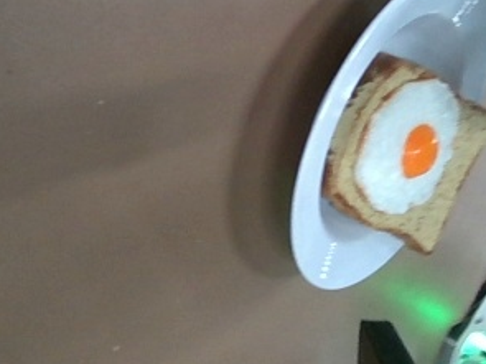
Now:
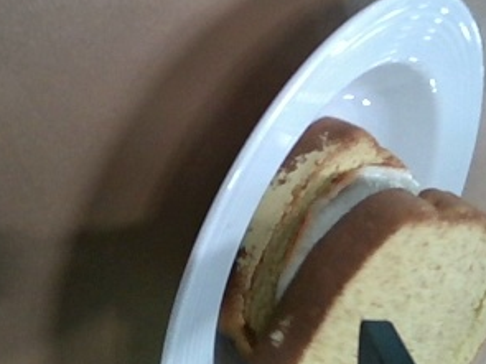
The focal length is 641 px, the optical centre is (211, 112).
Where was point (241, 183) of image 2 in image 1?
[322, 125]
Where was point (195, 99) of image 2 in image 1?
[289, 73]
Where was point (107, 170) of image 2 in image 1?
[247, 125]
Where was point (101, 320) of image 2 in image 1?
[253, 202]
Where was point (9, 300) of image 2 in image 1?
[208, 201]
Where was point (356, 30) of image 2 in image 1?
[382, 21]
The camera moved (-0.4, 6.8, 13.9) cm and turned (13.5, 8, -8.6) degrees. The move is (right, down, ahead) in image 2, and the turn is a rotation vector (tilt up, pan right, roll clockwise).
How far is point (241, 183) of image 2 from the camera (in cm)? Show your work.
Same point in image 1: (322, 125)
Lens distortion: small
Without the rotation = (322, 125) rotated by (-13.5, -8, 8.6) degrees = (219, 288)
Shift in y = 288 - 183 = 105 px
Pixels from centre = 288 - 112 = 176 px
Depth = (focal length × move down - pixels from centre × move ahead) / shift = (641 × 6.8 - 176 × 13.9) / 105 = (4358.8 - 2446.4) / 105 = 1912.4 / 105 = 18.2 cm
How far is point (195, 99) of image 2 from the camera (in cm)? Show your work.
Same point in image 1: (289, 73)
Lens distortion: small
Without the rotation = (289, 73) rotated by (-13.5, -8, 8.6) degrees = (193, 230)
Shift in y = 230 - 99 = 131 px
Pixels from centre = 230 - 112 = 118 px
Depth = (focal length × move down - pixels from centre × move ahead) / shift = (641 × 6.8 - 118 × 13.9) / 131 = (4358.8 - 1640.2) / 131 = 2718.6 / 131 = 20.8 cm
